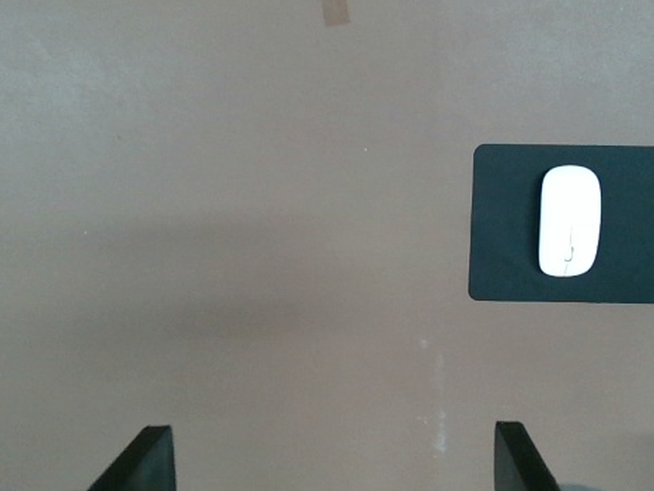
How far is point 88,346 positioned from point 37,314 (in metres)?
0.07

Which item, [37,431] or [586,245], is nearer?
[586,245]

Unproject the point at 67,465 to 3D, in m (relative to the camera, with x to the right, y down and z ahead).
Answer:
(-0.300, 0.255, 0.661)

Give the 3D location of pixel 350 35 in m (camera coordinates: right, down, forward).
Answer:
(0.023, -0.203, 0.516)

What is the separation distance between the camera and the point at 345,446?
2.021 feet

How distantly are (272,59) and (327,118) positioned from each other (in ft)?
0.25

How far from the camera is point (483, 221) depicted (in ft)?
1.78

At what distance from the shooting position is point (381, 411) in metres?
0.60

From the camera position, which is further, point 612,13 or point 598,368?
point 598,368

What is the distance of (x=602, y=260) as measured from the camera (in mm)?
536

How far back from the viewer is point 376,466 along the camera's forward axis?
61.7 centimetres

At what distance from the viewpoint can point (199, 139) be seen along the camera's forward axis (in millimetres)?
556

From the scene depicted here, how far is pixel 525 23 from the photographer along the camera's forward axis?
494 mm

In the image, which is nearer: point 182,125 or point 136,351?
point 182,125

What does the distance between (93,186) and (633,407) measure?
62.3 cm

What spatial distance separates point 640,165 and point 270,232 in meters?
0.38

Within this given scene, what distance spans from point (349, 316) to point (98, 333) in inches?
10.92

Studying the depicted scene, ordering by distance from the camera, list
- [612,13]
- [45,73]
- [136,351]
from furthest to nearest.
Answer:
[136,351] > [45,73] > [612,13]

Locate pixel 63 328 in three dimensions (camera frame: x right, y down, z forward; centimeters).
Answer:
(-28.8, 9.0, 62.2)

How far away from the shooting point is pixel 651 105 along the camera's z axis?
0.50 meters

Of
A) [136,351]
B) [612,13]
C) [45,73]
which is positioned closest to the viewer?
[612,13]

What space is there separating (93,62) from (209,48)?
0.390 ft

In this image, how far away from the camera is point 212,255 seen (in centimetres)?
58.3
